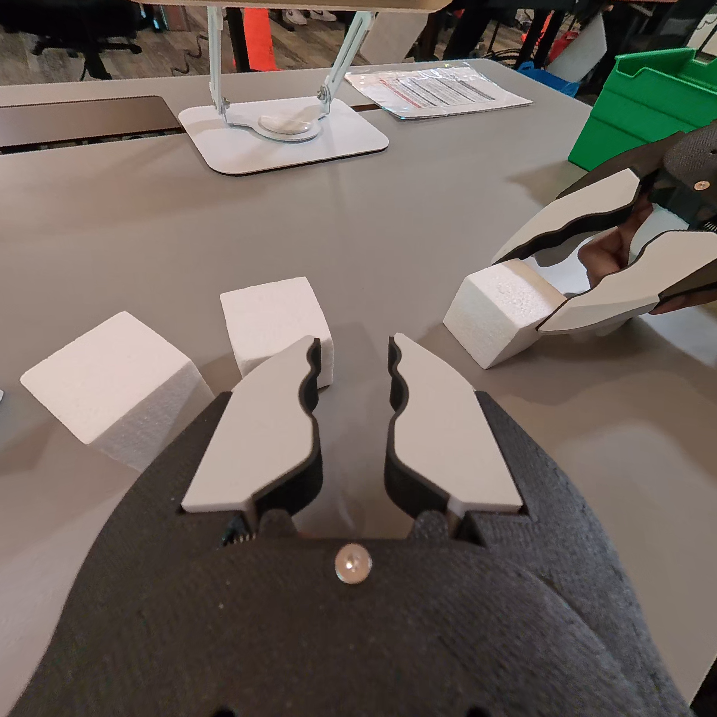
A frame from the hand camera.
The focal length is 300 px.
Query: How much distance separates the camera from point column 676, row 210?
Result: 179 mm.
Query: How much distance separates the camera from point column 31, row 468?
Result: 151 mm.
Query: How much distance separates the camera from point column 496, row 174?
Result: 376 mm.
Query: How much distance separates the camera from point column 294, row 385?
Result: 95 mm.
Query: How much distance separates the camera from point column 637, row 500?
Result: 174 mm.
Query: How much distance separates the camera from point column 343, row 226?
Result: 288 mm.
